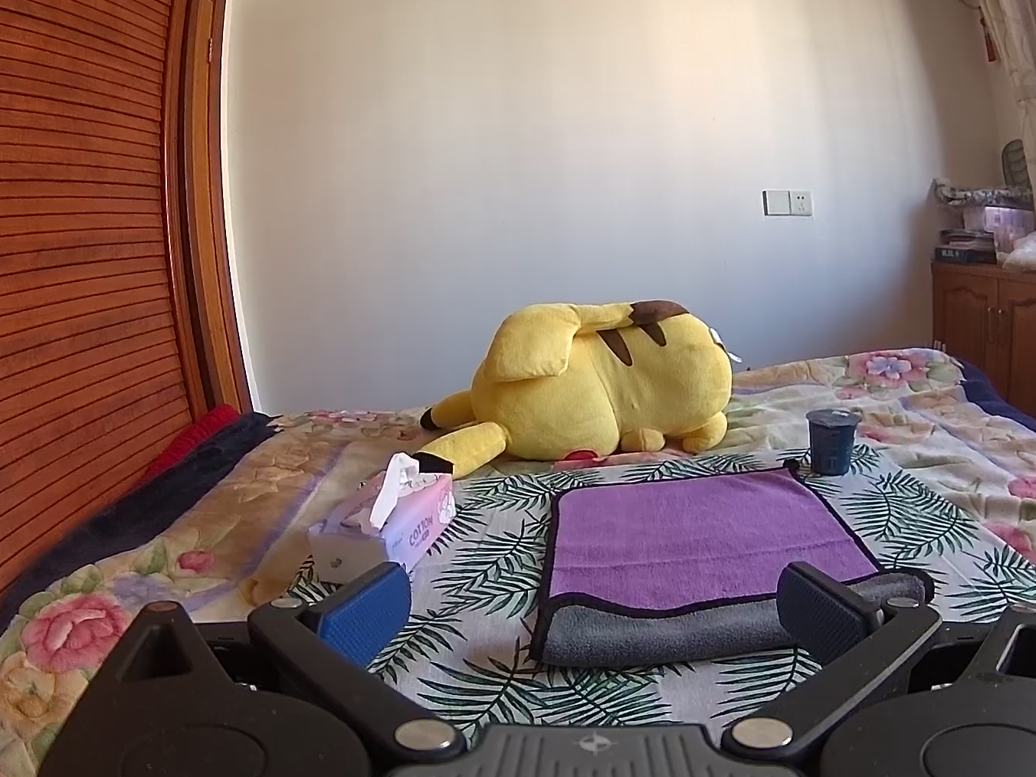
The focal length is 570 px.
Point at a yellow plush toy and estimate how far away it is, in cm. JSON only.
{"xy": [628, 376], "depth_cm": 80.1}
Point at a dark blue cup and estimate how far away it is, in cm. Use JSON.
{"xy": [832, 427], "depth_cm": 61.2}
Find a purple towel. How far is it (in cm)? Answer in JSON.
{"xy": [658, 573], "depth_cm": 46.1}
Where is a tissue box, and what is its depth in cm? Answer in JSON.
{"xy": [343, 552], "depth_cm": 45.7}
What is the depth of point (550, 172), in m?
1.629
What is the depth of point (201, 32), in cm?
121.8
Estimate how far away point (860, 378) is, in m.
1.045
